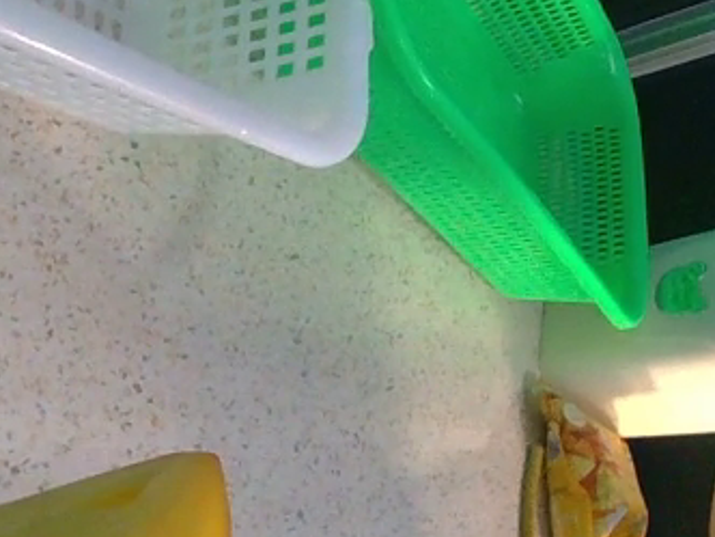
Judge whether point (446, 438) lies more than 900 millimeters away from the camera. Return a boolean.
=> false
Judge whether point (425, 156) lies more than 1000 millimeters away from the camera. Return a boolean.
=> false
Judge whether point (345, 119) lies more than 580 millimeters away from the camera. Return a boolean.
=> false
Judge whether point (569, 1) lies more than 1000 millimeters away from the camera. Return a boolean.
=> false
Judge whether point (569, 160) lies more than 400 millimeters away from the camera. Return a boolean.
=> true
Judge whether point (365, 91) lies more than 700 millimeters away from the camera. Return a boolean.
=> false
